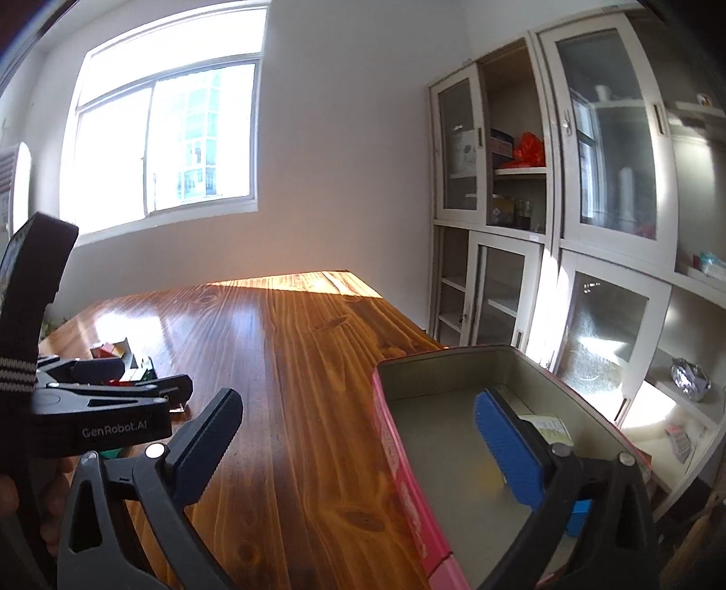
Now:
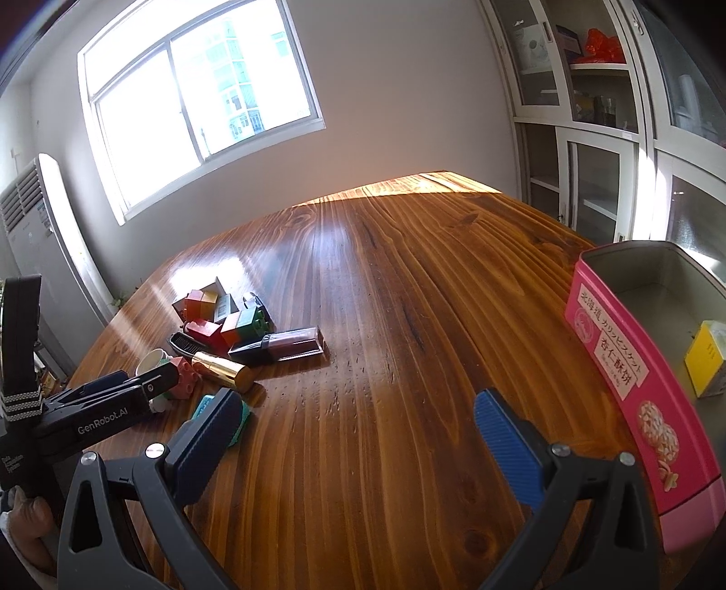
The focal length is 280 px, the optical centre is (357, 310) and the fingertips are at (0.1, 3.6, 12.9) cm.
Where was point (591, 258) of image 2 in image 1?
[398, 364]
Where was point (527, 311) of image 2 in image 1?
[340, 404]
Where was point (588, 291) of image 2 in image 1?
[376, 392]
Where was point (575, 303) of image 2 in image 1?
[373, 401]
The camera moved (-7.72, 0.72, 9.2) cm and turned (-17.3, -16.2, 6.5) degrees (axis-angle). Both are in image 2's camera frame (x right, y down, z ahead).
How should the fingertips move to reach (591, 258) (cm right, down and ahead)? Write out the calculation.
Match in image 1: (398, 364)
Lens distortion: too large to triangulate
Estimated depth ≈ 16.5 cm
Right of the camera ≈ 19.0 cm
Down from the camera ≈ -4.3 cm
Offset = (right, down, depth) − fingertips = (19.0, -4.3, 16.5) − (0.1, 3.6, 12.9) = (18.9, -7.9, 3.6) cm
Between the fingers? no
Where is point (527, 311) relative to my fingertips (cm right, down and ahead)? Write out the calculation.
Match in image 1: (340, 404)
Lens distortion: too large to triangulate
Estimated depth ≈ 21.8 cm
Right of the camera ≈ 15.3 cm
Down from the camera ≈ 0.1 cm
Offset = (right, down, depth) − fingertips = (15.3, 0.1, 21.8) − (0.1, 3.6, 12.9) = (15.2, -3.5, 8.9) cm
Between the fingers? no
